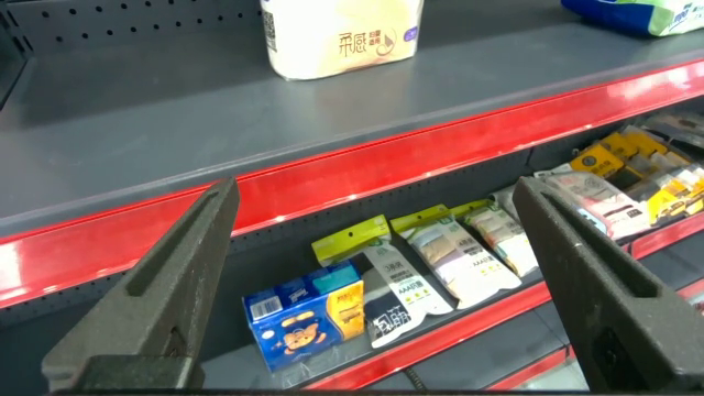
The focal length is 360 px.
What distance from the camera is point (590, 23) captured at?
46.6cm

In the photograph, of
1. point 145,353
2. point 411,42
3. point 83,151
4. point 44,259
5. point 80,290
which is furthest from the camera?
point 80,290

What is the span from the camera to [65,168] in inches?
9.70

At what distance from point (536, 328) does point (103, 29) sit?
3.793 feet

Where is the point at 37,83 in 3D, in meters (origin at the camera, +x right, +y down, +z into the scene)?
(-0.318, -0.118, 0.354)

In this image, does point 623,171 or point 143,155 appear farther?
point 623,171

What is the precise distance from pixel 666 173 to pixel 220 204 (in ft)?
3.305

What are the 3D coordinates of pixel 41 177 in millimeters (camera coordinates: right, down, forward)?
(-213, -16, 240)

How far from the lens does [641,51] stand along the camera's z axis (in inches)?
15.27

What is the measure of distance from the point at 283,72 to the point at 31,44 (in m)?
0.302

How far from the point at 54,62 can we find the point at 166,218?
311 mm

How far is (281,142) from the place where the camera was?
0.866 ft

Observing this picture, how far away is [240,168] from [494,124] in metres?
0.213

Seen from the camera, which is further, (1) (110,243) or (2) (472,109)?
(2) (472,109)

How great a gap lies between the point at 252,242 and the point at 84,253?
509 mm

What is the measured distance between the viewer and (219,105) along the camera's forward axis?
1.026 feet

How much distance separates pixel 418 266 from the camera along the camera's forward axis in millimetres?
676

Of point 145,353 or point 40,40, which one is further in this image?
point 40,40

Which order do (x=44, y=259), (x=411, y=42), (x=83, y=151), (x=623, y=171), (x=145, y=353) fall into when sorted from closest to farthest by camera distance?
1. (x=145, y=353)
2. (x=44, y=259)
3. (x=83, y=151)
4. (x=411, y=42)
5. (x=623, y=171)

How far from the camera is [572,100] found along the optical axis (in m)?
0.331

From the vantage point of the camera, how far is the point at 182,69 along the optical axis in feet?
1.221

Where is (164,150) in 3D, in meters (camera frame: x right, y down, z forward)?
(-0.139, -0.038, 0.261)

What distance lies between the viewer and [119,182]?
0.234 m
